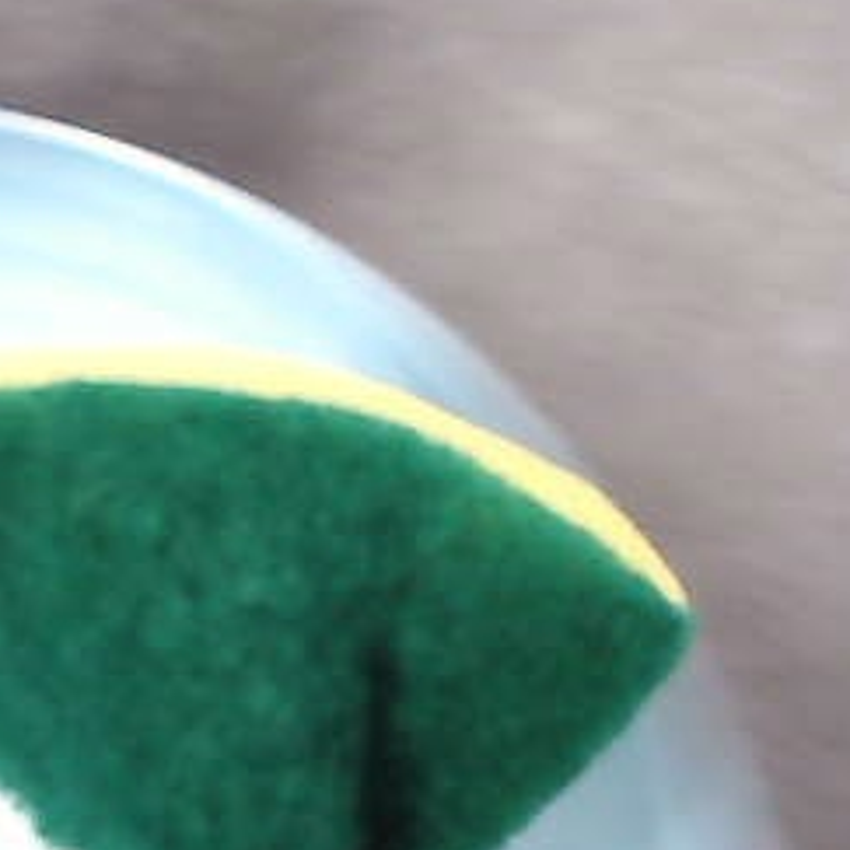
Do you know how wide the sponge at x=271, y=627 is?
roughly 0.058 m
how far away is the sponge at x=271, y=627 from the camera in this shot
roughly 0.125 m
